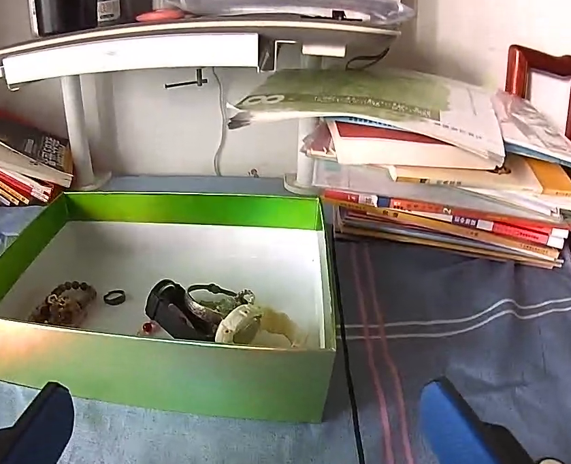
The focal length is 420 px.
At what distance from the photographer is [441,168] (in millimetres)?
396

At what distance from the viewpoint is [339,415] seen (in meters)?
0.268

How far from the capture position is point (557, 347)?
12.73 inches

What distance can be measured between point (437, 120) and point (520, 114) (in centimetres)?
16.0

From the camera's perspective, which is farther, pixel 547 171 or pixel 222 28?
pixel 547 171

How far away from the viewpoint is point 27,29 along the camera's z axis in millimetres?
534

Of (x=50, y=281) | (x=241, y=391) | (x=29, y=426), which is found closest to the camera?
(x=29, y=426)

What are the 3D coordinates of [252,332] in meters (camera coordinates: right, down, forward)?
(-0.024, 0.073, 0.300)

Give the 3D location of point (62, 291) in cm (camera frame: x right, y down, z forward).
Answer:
(-20.9, 5.4, 35.2)

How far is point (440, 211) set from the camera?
41.2 cm

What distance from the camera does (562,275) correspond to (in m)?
0.427

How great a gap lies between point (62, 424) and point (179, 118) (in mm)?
596

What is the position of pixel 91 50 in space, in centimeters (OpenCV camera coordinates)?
(-16.1, -15.8, 30.7)

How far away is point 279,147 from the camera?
2.140 feet

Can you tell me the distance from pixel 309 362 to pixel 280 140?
1.542ft

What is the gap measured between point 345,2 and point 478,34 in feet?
1.125

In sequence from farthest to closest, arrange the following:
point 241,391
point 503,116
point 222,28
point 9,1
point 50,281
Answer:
point 9,1 → point 503,116 → point 50,281 → point 222,28 → point 241,391

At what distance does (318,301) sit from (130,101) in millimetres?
455

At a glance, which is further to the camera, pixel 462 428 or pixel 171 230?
pixel 171 230

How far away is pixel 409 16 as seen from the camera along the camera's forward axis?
0.349 metres

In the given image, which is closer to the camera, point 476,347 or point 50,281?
point 476,347

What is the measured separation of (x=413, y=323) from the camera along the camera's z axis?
1.162ft

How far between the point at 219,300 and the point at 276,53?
0.218 metres
